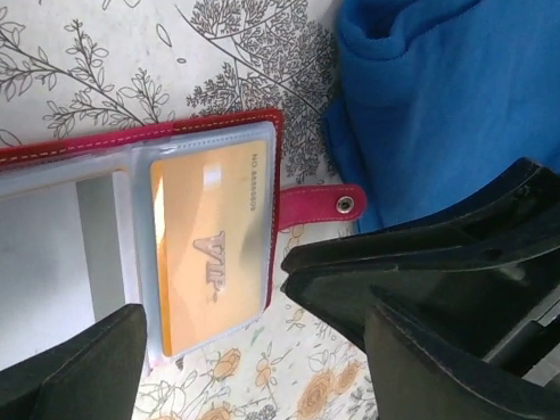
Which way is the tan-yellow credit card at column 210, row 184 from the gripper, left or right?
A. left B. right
A.
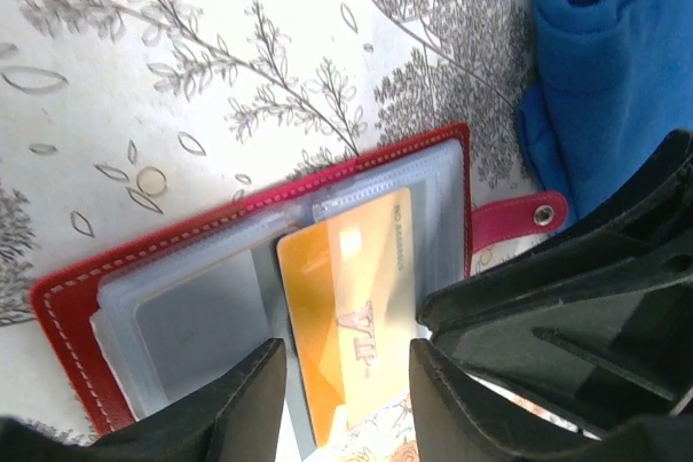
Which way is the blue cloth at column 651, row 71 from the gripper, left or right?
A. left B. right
B.
